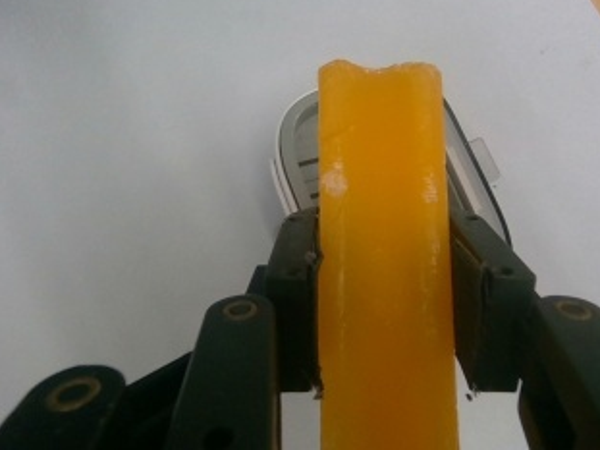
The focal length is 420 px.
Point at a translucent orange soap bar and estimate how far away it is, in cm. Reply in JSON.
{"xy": [382, 279], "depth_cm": 8.6}
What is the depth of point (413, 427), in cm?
8.2
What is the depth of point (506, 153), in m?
0.255
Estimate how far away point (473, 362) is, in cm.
8.0
